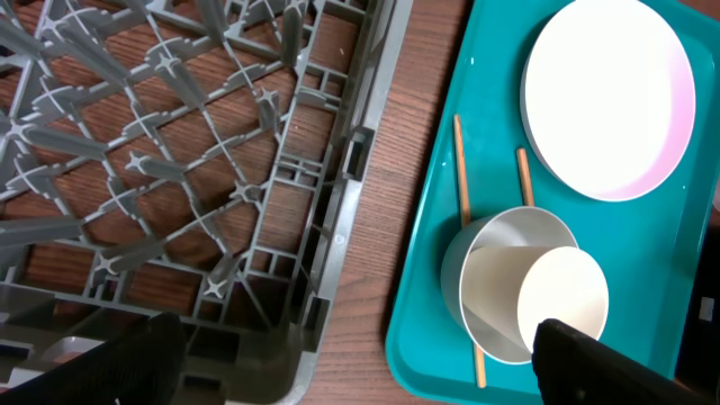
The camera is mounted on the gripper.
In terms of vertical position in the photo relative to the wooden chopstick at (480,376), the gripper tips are further up.
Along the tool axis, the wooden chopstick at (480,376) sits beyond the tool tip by 15 centimetres.
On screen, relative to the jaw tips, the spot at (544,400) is lower.
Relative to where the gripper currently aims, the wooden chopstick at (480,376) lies 11 centimetres right and 21 centimetres down.
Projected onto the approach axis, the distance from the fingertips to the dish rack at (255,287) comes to 15 centimetres.
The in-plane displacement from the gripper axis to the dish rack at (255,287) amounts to 8 centimetres left and 11 centimetres down.
